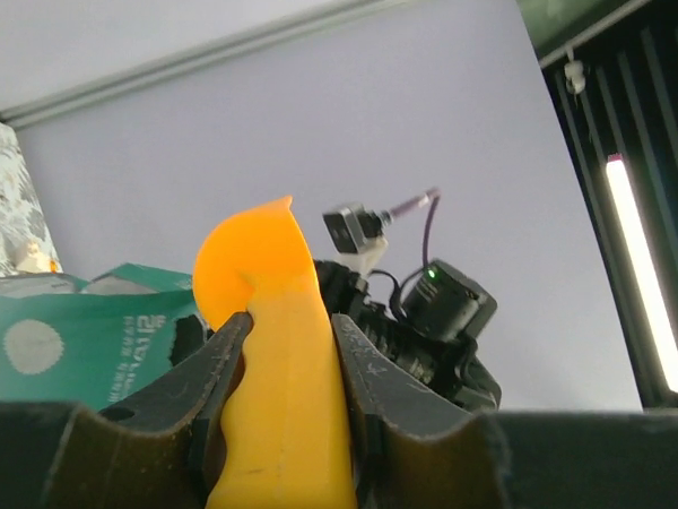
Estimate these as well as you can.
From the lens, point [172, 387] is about 0.084 m away.
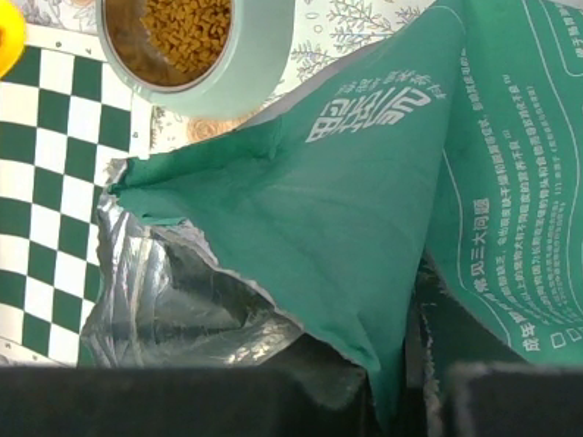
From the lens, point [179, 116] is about 0.552 m away.
